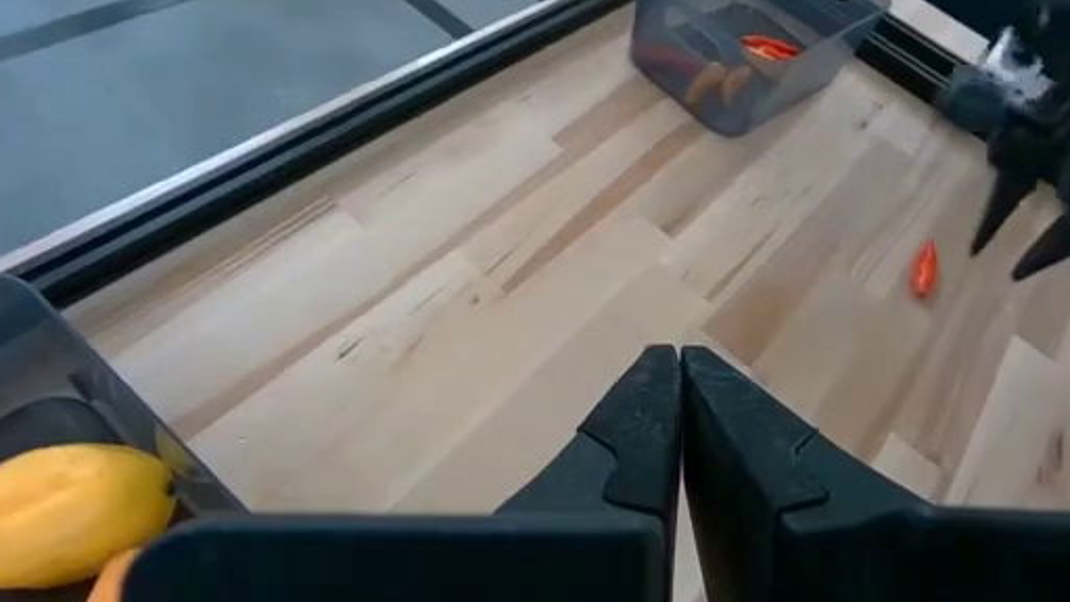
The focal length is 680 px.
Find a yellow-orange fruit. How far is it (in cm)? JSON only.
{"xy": [67, 504], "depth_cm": 24.0}
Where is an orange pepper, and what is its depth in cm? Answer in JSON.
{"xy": [926, 260], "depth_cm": 50.0}
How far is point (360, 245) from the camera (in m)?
0.390
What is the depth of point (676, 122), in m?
0.525
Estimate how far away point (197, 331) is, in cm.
33.8
